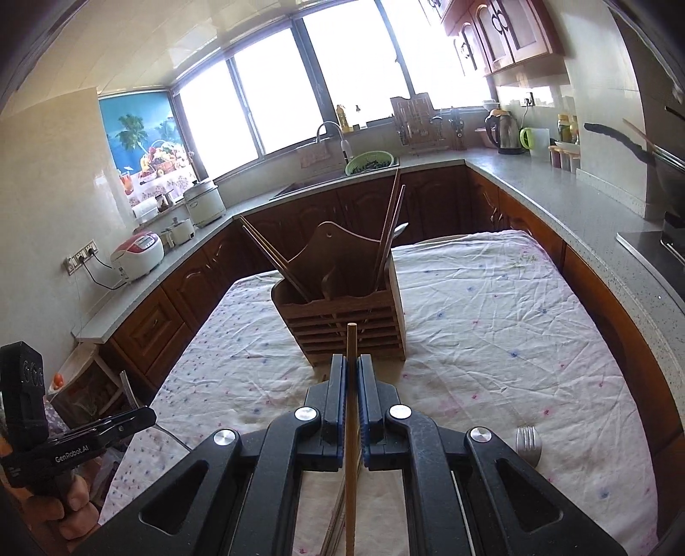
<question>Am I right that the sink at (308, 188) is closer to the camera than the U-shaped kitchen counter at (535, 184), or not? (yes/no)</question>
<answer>no</answer>
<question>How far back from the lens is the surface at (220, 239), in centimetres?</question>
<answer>approximately 143.5 centimetres</answer>
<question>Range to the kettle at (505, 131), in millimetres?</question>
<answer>approximately 1007 millimetres</answer>
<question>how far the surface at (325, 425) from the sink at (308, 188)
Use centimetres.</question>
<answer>approximately 148.0 centimetres</answer>
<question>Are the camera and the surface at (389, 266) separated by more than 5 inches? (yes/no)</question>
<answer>yes</answer>
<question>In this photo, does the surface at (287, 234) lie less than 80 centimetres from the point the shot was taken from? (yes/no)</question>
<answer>no</answer>
